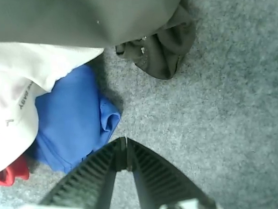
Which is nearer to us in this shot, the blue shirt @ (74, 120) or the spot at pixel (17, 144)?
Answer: That would be the spot at pixel (17, 144).
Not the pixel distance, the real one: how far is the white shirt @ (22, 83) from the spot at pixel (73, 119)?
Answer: Somewhere around 47 millimeters.
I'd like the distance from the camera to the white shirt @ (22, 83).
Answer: 123 millimeters or so.
